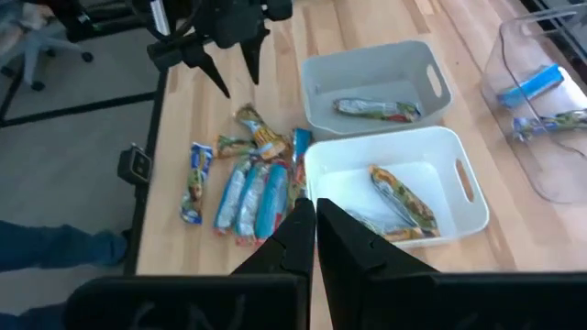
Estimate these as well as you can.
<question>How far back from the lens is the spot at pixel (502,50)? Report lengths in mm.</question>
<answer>around 408 mm</answer>
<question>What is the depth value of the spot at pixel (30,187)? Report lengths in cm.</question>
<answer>around 159.8 cm</answer>
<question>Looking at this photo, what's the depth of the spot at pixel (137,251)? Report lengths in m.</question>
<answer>around 0.444 m</answer>
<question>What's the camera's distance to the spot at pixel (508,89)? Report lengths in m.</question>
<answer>around 0.417 m</answer>
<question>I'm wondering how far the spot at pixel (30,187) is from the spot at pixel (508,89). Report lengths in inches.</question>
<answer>around 82.6 in</answer>
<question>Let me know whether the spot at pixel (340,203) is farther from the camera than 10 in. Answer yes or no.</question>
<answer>yes</answer>
